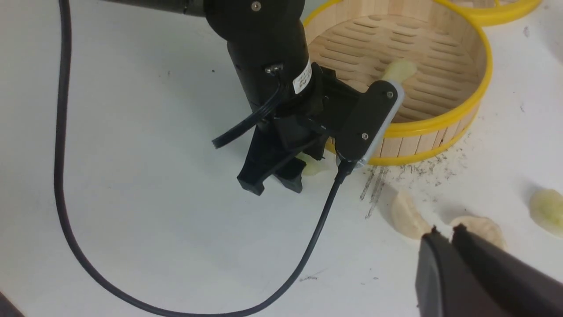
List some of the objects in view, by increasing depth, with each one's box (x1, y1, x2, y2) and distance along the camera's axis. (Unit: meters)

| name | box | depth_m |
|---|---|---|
| beige dumpling | [450, 216, 506, 250] | 0.371 |
| beige dumpling | [391, 190, 431, 240] | 0.384 |
| yellow bamboo steamer basket | [303, 0, 492, 165] | 0.511 |

